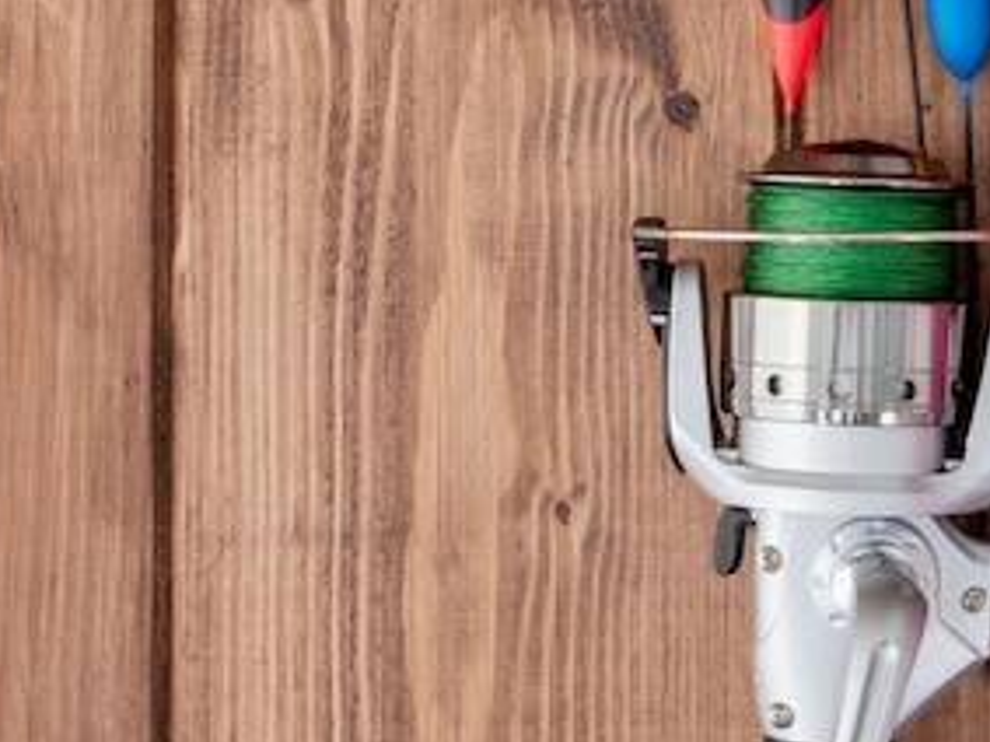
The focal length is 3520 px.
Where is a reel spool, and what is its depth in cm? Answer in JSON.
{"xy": [848, 313], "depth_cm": 69.4}
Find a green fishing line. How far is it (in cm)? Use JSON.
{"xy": [851, 257], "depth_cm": 70.0}
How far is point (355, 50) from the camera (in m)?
0.754
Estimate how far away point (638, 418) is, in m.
0.746
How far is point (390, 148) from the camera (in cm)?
75.3
